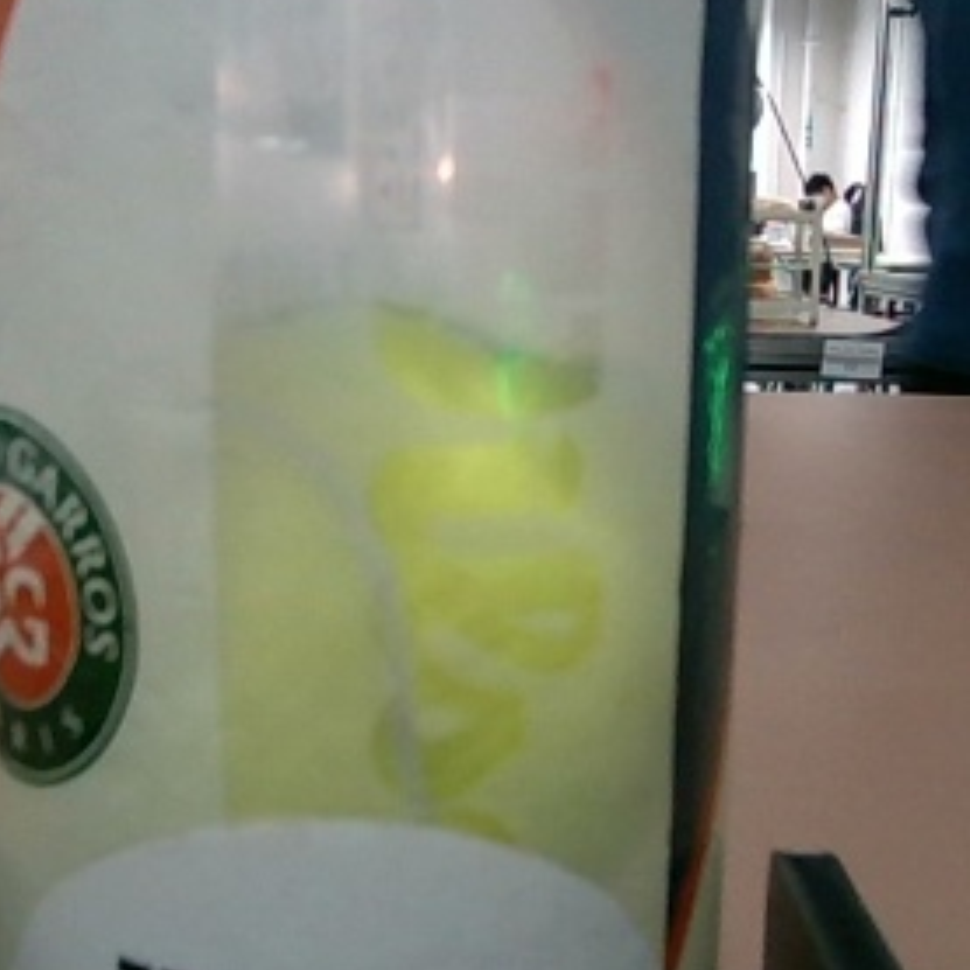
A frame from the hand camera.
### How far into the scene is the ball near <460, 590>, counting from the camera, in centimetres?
Depth: 10.0 centimetres.

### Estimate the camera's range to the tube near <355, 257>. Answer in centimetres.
Somewhere near 9.6 centimetres.

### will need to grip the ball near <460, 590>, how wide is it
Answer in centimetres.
Maybe 3.6 centimetres.

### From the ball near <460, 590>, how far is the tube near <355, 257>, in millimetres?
Looks like 25 millimetres.

